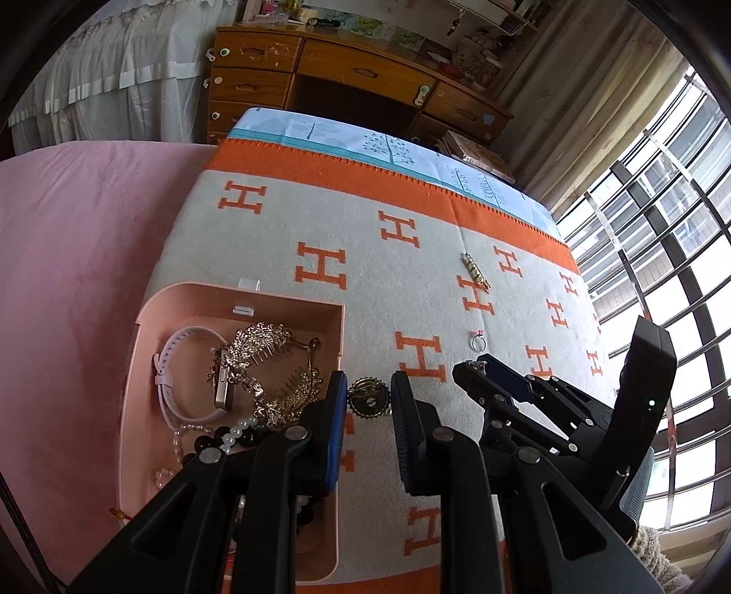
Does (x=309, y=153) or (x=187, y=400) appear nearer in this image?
(x=187, y=400)

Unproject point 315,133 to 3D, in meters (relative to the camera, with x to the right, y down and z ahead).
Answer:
(-0.074, -0.245, 0.367)

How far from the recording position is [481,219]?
1.274ft

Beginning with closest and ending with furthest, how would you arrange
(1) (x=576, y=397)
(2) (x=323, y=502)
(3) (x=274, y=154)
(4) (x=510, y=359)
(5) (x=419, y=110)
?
(2) (x=323, y=502)
(1) (x=576, y=397)
(4) (x=510, y=359)
(3) (x=274, y=154)
(5) (x=419, y=110)

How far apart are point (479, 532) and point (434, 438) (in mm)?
36

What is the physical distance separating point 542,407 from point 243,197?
1.109ft

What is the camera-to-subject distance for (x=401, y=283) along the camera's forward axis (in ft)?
0.895

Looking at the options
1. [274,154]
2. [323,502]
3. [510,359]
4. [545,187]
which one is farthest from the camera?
[545,187]

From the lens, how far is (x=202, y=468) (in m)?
0.058

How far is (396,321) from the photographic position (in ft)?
0.818

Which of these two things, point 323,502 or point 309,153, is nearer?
point 323,502

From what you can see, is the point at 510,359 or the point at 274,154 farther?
the point at 274,154

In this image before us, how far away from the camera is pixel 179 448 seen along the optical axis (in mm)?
137

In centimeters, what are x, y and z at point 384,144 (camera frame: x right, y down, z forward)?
(3.1, -24.9, 41.3)

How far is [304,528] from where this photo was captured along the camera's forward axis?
136mm

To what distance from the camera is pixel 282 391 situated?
181 millimetres

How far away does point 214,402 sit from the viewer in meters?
0.147

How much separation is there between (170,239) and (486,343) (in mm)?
329

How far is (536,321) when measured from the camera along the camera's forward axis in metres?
0.323

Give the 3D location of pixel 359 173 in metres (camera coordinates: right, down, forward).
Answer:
(-0.008, -0.160, 0.341)

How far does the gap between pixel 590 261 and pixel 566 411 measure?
93.8 cm

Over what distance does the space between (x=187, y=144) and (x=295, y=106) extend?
2.322 ft

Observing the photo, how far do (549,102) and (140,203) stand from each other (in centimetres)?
125.0
